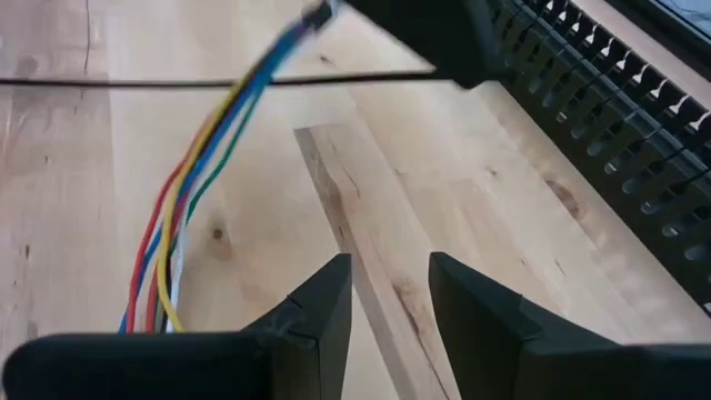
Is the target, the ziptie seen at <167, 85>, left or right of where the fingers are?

Should be left.

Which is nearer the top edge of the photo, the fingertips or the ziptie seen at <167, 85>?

The ziptie seen at <167, 85> is nearer the top of the photo than the fingertips.

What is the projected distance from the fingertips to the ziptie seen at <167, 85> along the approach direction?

About 12.1 centimeters, forward only.

